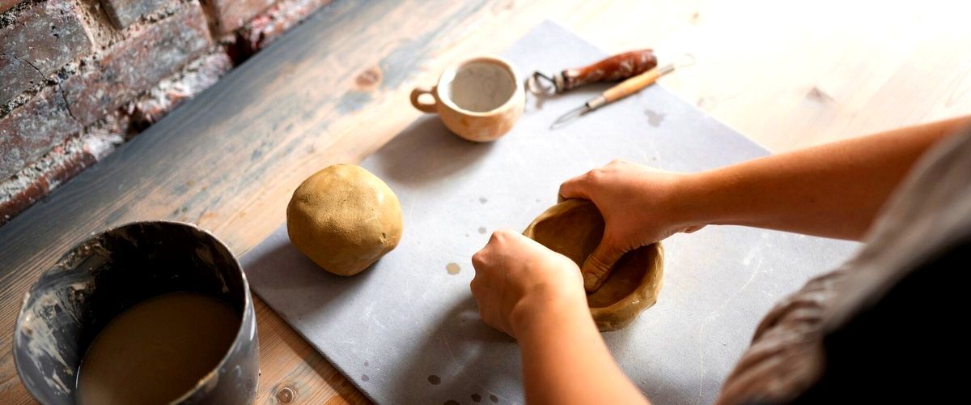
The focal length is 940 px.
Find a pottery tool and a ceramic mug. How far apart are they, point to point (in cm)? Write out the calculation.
Pottery tool: pixel (622, 91), depth ≈ 95.8 cm
Ceramic mug: pixel (476, 98), depth ≈ 94.9 cm
Gap in the image plane ≈ 14.9 cm
Depth gap = 95.8 − 94.9 = 0.9 cm
Distance = √(gap in the image plane² + depth gap²) = √(14.9² + 0.9²) = 14.9 cm
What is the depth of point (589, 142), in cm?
93.3
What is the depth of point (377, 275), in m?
0.84
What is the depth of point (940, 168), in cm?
47.7
